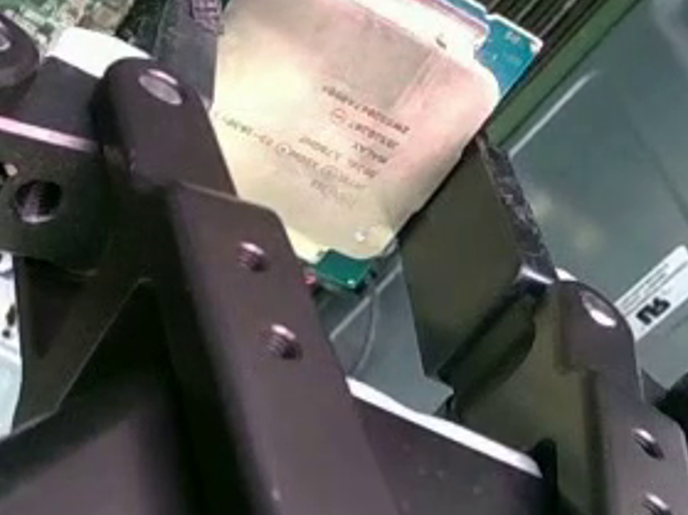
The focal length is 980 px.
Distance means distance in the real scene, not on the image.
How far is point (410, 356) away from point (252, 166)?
20.0 centimetres

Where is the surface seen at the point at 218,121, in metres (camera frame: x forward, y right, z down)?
(0.147, -0.019, -0.021)

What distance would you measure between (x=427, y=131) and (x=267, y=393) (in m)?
0.084

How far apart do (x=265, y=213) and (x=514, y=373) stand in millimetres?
45

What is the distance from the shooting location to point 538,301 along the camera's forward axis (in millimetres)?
132

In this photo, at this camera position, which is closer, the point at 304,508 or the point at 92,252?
the point at 304,508

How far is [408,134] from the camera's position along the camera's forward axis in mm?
151

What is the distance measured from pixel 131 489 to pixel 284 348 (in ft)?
0.060

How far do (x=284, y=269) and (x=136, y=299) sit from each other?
1.4cm

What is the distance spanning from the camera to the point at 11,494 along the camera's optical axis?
64 mm

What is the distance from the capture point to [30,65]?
0.342ft

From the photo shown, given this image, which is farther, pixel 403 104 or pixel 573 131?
pixel 573 131

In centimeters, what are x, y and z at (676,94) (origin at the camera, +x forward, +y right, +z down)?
(28.6, 9.5, -4.7)

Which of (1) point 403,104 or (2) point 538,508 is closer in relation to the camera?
(2) point 538,508

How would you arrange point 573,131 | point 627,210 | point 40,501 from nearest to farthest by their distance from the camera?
1. point 40,501
2. point 627,210
3. point 573,131

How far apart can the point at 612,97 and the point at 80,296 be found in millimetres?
239

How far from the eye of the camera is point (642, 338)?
0.827 feet

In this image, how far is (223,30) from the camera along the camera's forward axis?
138mm

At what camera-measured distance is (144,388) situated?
0.261ft

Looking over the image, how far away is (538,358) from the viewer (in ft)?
0.398

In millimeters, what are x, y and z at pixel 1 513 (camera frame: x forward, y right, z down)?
(63, -22, 17)

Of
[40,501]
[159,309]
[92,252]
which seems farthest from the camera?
[92,252]

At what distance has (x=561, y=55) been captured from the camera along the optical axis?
0.331m
